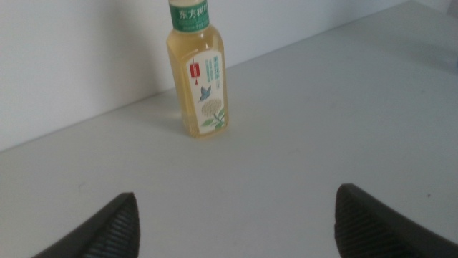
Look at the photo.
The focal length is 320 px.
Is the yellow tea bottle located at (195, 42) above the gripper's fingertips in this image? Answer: Yes
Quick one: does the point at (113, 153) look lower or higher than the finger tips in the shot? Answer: Higher
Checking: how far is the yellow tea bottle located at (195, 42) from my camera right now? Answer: 0.355 m
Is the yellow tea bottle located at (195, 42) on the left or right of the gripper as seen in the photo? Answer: Left
